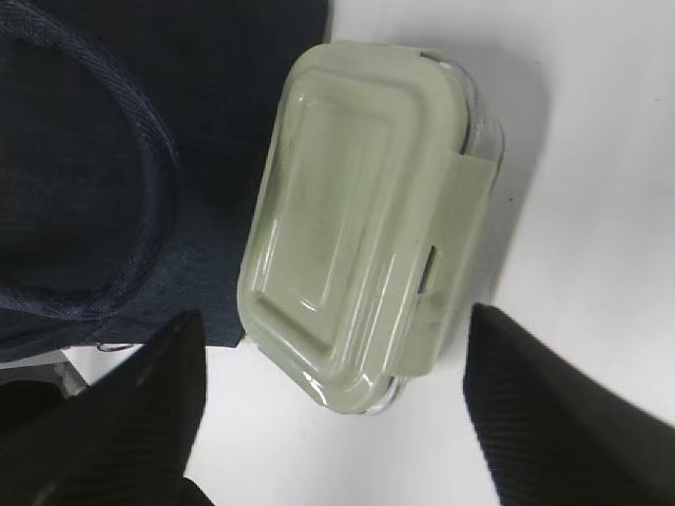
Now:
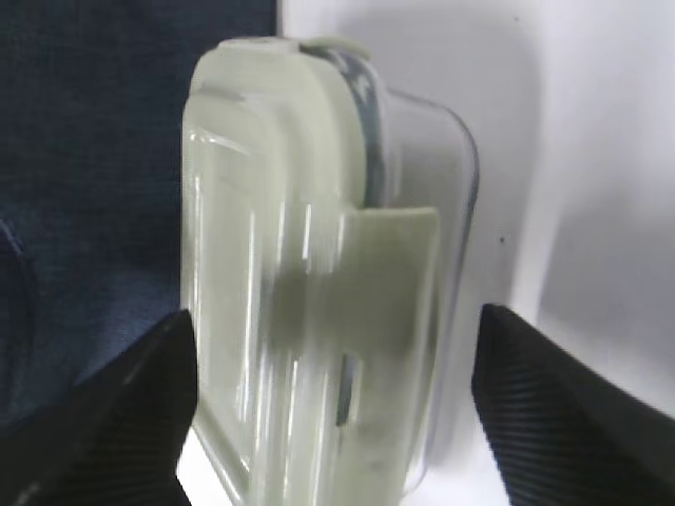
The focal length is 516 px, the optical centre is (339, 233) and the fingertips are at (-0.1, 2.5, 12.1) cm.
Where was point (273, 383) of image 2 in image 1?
[373, 268]
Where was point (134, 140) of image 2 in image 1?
[217, 98]
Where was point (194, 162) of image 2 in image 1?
[299, 120]
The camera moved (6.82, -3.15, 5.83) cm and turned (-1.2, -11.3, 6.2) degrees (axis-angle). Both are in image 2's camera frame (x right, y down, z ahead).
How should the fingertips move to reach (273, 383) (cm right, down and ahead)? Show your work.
Same point in image 1: (373, 268)
Lens distortion: small
Without the rotation = (373, 268) rotated by (1.2, 11.3, -6.2) degrees = (481, 249)
Disparity in x = 481 - 273 = 208 px
Pixels from centre = 481 - 339 = 142 px
Depth = (focal length * move right - pixels from centre * move ahead) / disparity = (516 * 6.82 - 142 * 5.83) / 208 = (3519.12 - 827.86) / 208 = 2691.26 / 208 = 12.9 cm
Right of the camera = (x - centre x) * depth / focal length = (273 - 339) * 12.9 / 516 = -1.6 cm
Down from the camera = (y - centre y) * depth / focal length = (383 - 233) * 12.9 / 516 = 3.8 cm
Offset = (right, down, depth) - fingertips = (-1.6, 3.8, 12.9) - (-0.1, 2.5, 12.1) = (-1.5, 1.3, 0.8) cm
Between the fingers? maybe
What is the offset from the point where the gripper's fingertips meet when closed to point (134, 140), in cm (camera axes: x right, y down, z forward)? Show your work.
Same point in image 1: (217, 98)
Lens distortion: small
Without the rotation = (217, 98) rotated by (1.2, 11.3, -6.2) degrees = (306, 99)
Disparity in x = 306 - 134 = 172 px
Pixels from centre = 306 - 339 = -33 px
Depth = (focal length * move right - pixels from centre * move ahead) / disparity = (516 * 6.82 - (-33) * 5.83) / 172 = (3519.12 - (-192.39)) / 172 = 3711.51 / 172 = 21.6 cm
Right of the camera = (x - centre x) * depth / focal length = (134 - 339) * 21.6 / 516 = -8.6 cm
Down from the camera = (y - centre y) * depth / focal length = (140 - 233) * 21.6 / 516 = -3.9 cm
Offset = (right, down, depth) - fingertips = (-8.6, -3.9, 21.6) - (-0.1, 2.5, 12.1) = (-8.5, -6.4, 9.5) cm
Between the fingers? no
